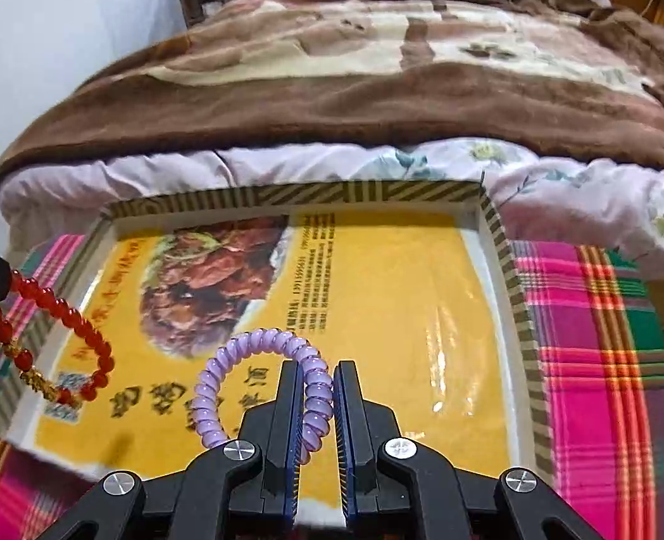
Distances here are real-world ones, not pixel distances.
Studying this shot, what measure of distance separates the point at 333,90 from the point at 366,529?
63.9 centimetres

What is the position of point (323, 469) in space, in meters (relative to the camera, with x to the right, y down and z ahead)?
(-0.004, 0.100, 0.179)

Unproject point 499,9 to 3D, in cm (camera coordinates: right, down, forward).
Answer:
(70.7, -108.0, 124.5)

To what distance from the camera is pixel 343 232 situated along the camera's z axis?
295 mm

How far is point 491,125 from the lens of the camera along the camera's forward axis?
19.44 inches

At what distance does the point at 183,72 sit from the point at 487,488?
2.687ft

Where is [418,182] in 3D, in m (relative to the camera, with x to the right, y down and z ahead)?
(0.065, -0.065, 0.281)

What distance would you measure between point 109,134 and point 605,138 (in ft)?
2.654

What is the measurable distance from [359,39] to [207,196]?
705 mm

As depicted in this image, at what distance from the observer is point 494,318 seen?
0.230 metres

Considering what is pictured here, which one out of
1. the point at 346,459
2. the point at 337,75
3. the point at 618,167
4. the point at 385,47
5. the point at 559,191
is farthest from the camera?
the point at 385,47

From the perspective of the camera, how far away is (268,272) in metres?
0.273

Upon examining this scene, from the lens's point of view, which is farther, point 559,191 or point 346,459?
point 559,191

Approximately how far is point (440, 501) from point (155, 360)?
21.5cm

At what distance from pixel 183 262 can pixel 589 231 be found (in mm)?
439

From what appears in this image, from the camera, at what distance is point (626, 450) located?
0.517 ft

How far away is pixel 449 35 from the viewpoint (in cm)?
87.5

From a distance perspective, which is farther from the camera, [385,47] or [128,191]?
[385,47]

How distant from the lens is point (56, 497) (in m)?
0.167

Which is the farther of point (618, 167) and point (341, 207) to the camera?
point (618, 167)

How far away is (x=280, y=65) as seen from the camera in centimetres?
71.4

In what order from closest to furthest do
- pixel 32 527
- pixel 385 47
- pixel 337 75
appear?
pixel 32 527, pixel 337 75, pixel 385 47

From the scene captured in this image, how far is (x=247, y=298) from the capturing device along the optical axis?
0.258 m
